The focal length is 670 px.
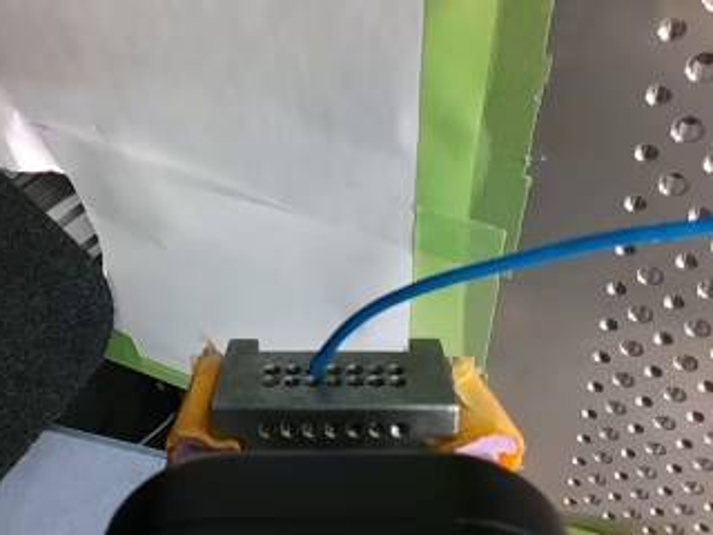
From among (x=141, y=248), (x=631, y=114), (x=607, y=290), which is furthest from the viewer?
(x=141, y=248)

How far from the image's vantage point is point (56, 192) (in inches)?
18.68

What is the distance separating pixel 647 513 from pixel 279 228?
9.29 inches

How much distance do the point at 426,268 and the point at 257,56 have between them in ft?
0.38

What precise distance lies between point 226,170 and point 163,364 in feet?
0.75

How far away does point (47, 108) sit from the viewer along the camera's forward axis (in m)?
0.39

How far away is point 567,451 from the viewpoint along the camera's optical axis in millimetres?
344

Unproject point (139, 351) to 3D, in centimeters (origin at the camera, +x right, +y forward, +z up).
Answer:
(-17.0, 51.7, -6.6)

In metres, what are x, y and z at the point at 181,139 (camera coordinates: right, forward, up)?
(-0.090, 0.343, 0.066)

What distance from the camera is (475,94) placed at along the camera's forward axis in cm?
23.6

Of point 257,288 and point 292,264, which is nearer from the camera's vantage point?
point 292,264

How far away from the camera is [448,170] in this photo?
0.859ft

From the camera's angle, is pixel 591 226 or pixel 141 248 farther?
pixel 141 248

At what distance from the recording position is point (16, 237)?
447mm

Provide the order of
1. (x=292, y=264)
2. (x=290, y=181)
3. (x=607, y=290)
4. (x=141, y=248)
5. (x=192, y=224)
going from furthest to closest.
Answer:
(x=141, y=248) > (x=192, y=224) > (x=292, y=264) > (x=290, y=181) > (x=607, y=290)

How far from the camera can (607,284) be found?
0.26 meters

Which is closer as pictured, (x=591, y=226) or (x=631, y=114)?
(x=631, y=114)

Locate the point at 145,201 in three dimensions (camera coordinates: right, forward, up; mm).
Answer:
(-126, 398, 39)

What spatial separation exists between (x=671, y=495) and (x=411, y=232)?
181 mm

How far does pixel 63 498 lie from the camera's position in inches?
21.34

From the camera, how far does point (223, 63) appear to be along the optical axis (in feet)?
0.95

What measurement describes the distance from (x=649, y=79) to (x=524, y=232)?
0.247ft

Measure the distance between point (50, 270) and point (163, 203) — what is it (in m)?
0.13
